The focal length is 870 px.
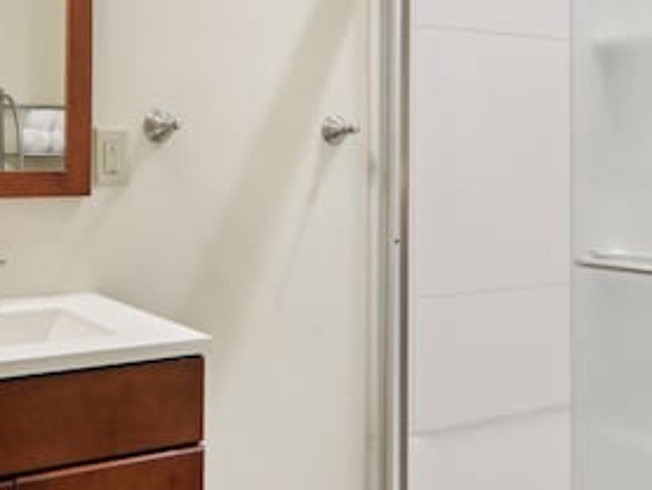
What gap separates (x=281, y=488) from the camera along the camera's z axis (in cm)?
198

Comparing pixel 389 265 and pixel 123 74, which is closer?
pixel 123 74

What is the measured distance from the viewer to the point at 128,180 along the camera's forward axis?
168 centimetres

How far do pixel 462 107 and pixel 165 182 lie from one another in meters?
0.76

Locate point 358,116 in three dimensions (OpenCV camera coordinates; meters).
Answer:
(0.07, -0.30, 2.02)

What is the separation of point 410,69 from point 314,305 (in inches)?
22.5

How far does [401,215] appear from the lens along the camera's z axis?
2024 mm

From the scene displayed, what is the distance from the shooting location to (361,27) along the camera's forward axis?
2004 millimetres

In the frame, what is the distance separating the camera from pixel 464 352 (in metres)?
2.16

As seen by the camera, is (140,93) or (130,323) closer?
(130,323)

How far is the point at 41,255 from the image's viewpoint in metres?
1.59

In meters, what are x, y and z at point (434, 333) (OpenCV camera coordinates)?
(0.24, 0.20, 2.10)

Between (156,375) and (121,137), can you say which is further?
(121,137)

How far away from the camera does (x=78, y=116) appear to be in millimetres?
1586

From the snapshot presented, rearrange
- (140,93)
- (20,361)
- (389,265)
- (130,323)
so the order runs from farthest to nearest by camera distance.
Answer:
(389,265), (140,93), (130,323), (20,361)

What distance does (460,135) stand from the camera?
2100 millimetres

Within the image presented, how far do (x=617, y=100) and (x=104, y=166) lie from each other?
98 cm

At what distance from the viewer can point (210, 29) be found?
1.77m

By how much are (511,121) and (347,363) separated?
0.71 meters

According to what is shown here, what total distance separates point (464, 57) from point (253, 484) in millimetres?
1077

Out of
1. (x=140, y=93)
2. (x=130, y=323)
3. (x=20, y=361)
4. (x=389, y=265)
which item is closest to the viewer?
(x=20, y=361)

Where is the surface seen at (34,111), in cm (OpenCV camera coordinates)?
(-54, -24, 154)

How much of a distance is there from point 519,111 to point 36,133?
3.94 ft
